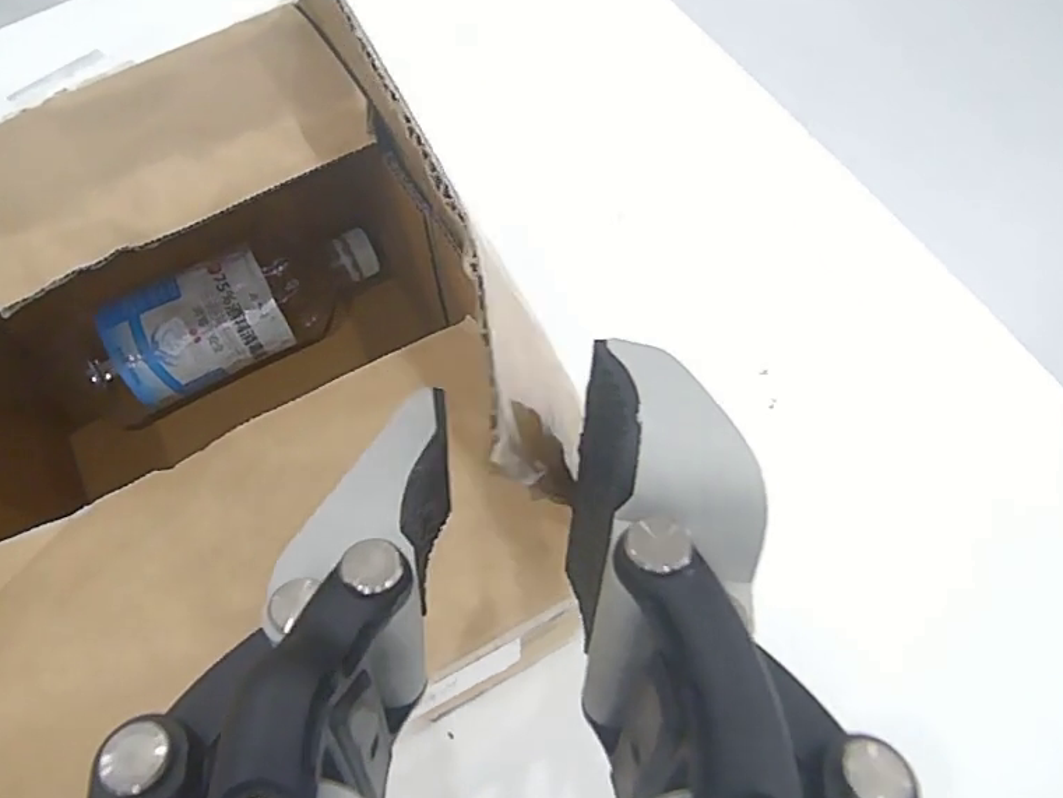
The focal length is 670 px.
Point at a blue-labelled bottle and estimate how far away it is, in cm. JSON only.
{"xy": [207, 331], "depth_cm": 36.1}
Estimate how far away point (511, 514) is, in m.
0.20
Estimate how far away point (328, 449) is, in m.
0.22
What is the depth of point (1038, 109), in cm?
129.6
